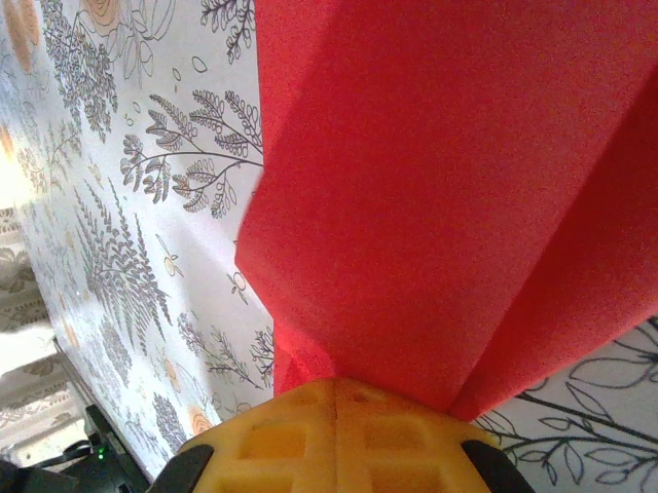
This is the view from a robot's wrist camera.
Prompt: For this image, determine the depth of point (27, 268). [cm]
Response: 58.6

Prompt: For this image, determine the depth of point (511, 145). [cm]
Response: 5.0

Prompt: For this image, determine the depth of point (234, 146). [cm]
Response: 9.8

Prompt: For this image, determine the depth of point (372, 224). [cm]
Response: 6.9

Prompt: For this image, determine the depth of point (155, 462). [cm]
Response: 29.0

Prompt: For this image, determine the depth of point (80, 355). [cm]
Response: 43.0

